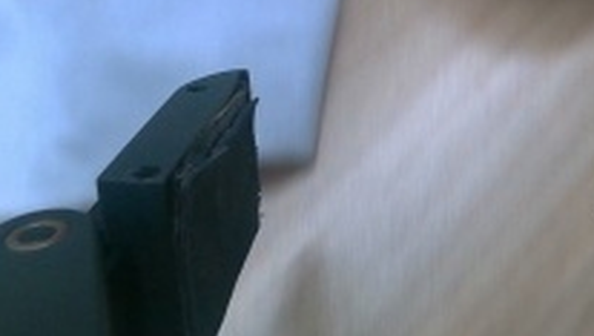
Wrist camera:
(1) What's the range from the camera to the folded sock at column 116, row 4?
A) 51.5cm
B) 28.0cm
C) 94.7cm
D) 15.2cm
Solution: D)
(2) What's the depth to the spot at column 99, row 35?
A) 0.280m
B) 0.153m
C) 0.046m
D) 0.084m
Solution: B)
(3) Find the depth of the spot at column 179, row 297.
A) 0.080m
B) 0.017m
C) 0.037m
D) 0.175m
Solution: A)
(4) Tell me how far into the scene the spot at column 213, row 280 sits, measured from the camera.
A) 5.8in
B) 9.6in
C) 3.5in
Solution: C)
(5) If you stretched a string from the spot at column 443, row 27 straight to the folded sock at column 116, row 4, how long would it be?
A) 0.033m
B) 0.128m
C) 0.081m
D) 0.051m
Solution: C)
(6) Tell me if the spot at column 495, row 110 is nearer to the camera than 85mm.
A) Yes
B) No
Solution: B)
